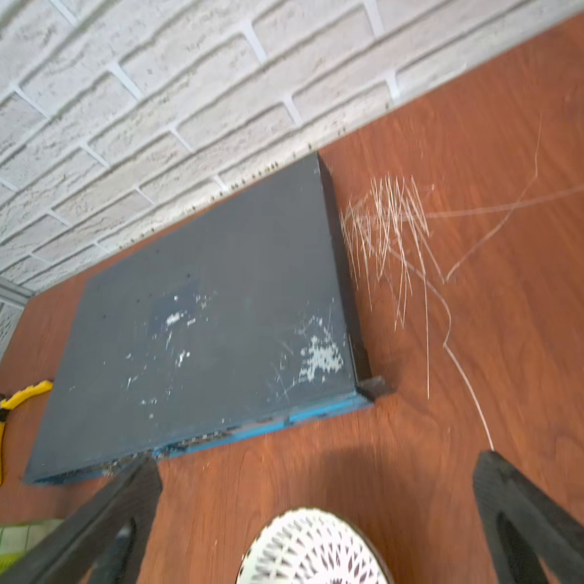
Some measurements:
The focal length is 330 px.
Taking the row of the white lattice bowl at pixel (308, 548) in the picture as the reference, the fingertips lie above it.
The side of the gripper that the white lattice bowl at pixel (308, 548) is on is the left.
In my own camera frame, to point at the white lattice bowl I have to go down.
